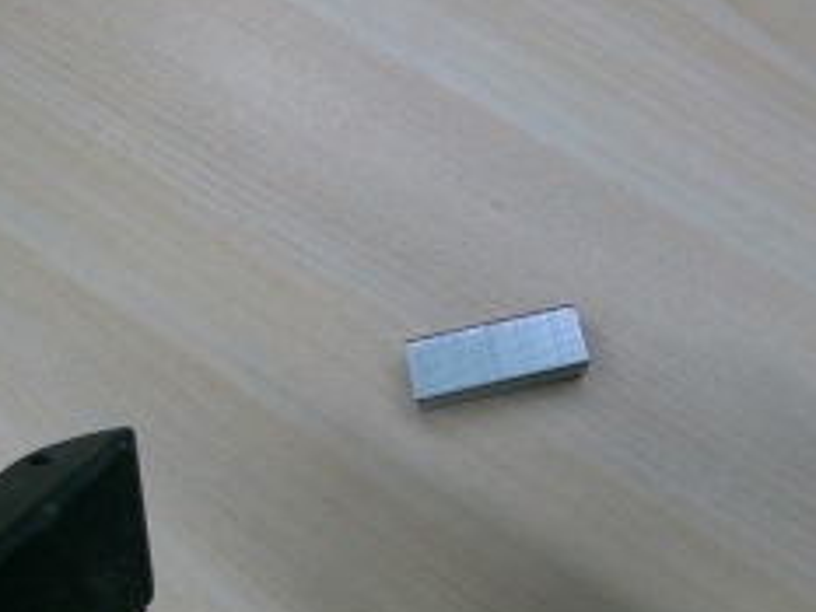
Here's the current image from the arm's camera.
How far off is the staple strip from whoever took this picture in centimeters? About 14.5 cm.
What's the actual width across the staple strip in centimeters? That'd be about 1.3 cm.
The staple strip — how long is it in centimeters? Somewhere around 3.4 cm.
